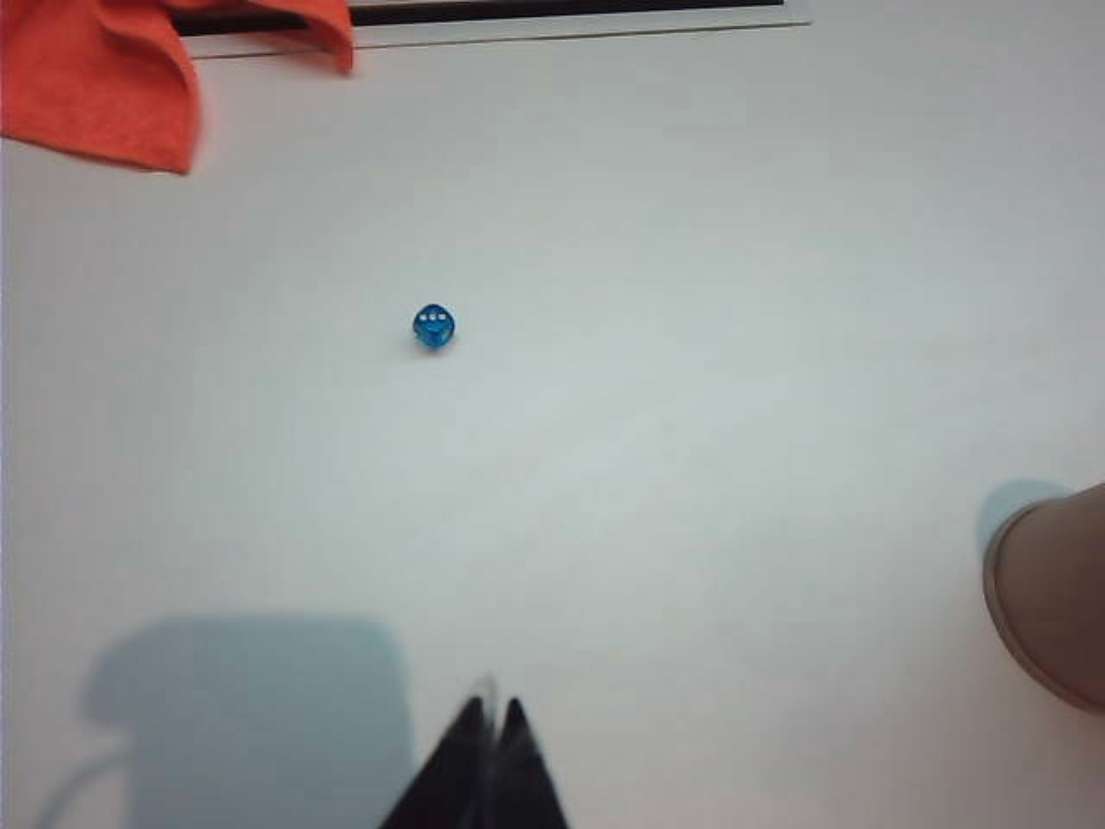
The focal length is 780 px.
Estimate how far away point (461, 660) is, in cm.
24.0
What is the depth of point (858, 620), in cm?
25.9
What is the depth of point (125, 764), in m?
0.219
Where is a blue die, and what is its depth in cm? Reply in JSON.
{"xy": [434, 327], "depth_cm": 28.0}
